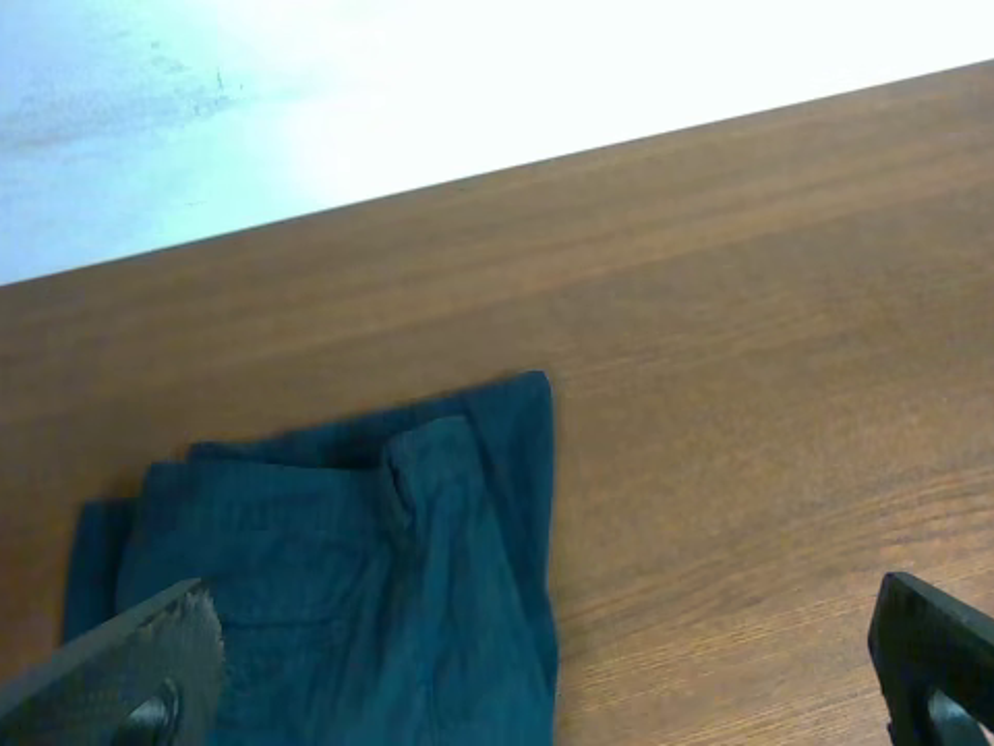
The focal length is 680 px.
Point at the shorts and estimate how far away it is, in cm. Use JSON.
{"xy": [344, 560], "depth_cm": 39.2}
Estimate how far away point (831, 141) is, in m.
0.616
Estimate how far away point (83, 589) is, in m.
0.427
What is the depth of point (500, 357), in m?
0.512
